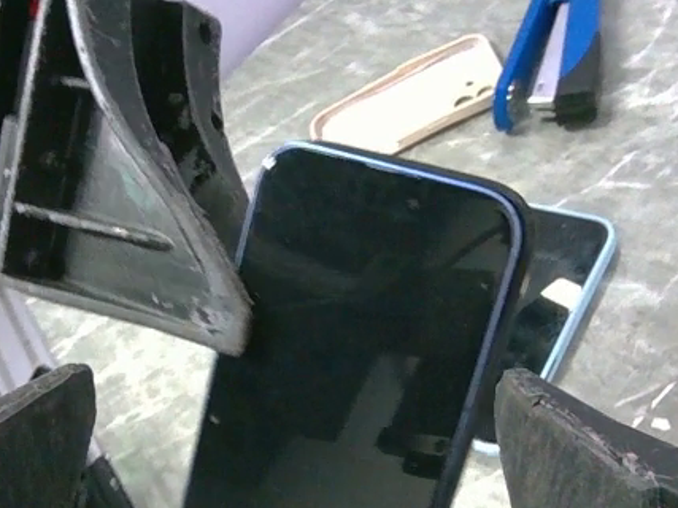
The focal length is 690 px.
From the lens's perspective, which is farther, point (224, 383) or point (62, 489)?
point (224, 383)

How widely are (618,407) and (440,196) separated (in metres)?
0.231

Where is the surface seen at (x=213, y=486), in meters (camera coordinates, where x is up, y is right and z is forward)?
(-0.067, -0.036, 0.193)

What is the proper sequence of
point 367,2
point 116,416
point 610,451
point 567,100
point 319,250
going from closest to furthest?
point 610,451 < point 319,250 < point 567,100 < point 116,416 < point 367,2

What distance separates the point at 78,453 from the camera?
135mm

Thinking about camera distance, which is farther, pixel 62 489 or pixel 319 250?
pixel 319 250

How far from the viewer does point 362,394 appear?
0.178 metres

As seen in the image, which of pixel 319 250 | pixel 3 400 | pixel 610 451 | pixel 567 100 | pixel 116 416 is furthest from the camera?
pixel 116 416

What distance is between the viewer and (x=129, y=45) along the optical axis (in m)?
0.204

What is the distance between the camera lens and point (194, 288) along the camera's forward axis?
18.7 cm

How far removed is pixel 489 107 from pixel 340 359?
1.195 ft

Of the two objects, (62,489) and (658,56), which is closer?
(62,489)

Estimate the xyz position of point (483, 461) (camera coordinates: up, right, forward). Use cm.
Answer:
(-11.1, 7.7, 36.4)

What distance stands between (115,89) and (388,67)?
0.418 metres

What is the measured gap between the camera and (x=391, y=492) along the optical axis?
0.177 m

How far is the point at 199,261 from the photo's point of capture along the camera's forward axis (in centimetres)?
18.6

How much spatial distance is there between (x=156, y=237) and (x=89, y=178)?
31 mm

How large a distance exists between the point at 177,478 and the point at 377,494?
1.005 feet

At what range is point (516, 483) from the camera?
0.424ft

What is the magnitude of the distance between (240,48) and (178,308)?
1.850 feet

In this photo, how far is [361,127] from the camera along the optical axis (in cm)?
55.1

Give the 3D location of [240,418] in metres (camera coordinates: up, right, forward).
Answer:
(-0.046, -0.028, 0.189)

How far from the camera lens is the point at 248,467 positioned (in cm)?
18.9
